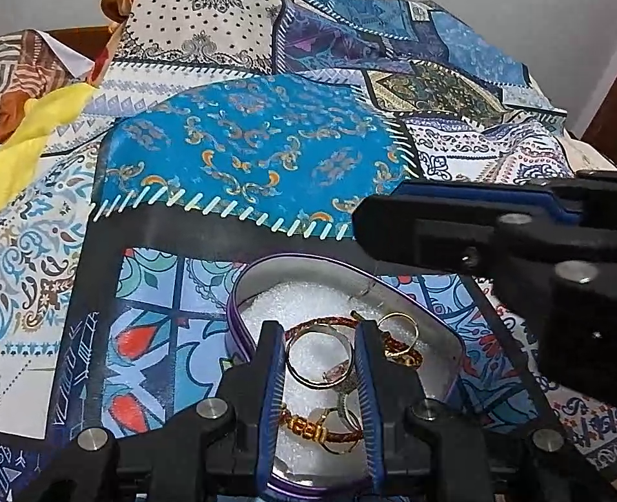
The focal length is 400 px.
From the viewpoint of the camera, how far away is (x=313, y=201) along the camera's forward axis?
0.830 ft

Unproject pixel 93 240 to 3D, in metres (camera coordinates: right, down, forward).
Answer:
(-0.120, -0.005, 0.199)

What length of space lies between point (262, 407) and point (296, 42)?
23.47 inches

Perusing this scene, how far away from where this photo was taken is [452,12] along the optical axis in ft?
4.460

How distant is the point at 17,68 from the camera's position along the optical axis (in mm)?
626

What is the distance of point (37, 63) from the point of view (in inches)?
25.67

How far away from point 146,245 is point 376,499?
0.159 m

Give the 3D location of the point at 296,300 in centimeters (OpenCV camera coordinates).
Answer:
(-0.5, 2.2, 17.8)

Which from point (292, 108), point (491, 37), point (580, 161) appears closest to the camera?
point (292, 108)

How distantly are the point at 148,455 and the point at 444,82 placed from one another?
54.1 cm

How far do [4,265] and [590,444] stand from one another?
12.16 inches

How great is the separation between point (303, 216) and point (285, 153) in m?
0.057

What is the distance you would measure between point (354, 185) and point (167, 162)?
12.5 cm

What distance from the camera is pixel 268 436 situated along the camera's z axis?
0.078 metres

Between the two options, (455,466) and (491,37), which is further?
(491,37)

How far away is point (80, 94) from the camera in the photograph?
40.4cm

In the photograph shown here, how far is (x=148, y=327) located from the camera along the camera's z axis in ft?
0.551

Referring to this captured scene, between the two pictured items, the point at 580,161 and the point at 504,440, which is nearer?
the point at 504,440

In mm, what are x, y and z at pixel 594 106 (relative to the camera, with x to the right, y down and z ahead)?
(1681, -836, 1773)

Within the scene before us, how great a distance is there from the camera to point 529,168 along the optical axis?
0.279 meters

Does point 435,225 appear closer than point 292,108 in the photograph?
Yes

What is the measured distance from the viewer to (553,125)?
0.577 meters

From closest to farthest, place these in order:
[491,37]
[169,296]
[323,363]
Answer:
[323,363]
[169,296]
[491,37]
